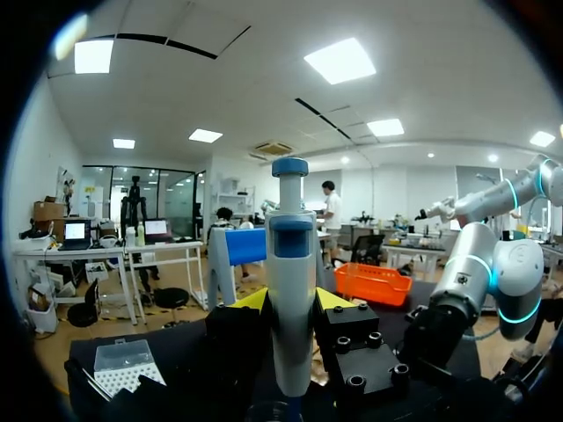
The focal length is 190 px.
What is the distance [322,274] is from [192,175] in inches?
239.27

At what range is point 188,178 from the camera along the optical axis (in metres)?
5.296

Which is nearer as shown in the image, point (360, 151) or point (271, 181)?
point (360, 151)

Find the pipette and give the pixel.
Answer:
(290, 291)

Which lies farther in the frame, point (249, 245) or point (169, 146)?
point (169, 146)

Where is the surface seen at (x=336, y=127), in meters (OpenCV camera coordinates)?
(0.845, -1.699, 3.069)

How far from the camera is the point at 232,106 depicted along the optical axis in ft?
7.833

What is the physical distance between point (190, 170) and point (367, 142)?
16.966 ft

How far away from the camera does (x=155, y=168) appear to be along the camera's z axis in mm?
4411

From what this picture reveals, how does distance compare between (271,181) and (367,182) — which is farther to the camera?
(271,181)

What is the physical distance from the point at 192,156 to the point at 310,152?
3329mm

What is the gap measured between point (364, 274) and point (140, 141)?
4.816m

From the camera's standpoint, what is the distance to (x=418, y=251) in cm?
149.6

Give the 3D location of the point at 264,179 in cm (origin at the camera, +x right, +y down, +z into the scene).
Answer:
(-82.8, -128.2, 580.0)

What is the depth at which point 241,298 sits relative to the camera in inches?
83.50

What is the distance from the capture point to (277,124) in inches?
120.61

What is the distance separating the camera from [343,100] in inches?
85.69

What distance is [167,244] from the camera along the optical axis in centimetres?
146.1
